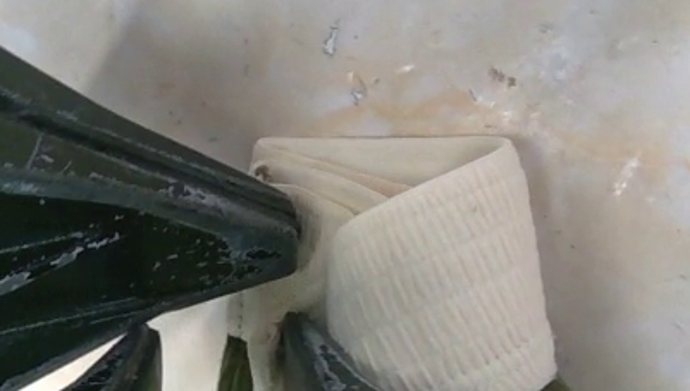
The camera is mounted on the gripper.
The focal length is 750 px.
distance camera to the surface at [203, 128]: 159 millimetres
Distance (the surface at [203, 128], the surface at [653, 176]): 86 millimetres
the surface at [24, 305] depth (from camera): 121 millimetres
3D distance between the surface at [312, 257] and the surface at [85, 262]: 42 millimetres
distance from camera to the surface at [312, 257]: 140 millimetres
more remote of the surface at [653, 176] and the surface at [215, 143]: the surface at [215, 143]
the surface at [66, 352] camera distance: 126 millimetres
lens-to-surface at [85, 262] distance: 119 millimetres
